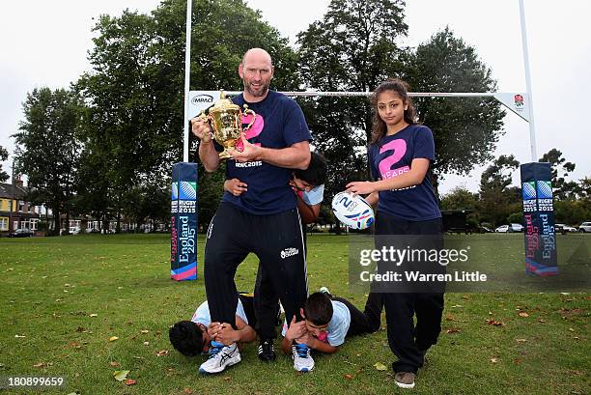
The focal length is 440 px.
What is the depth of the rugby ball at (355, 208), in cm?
342.4
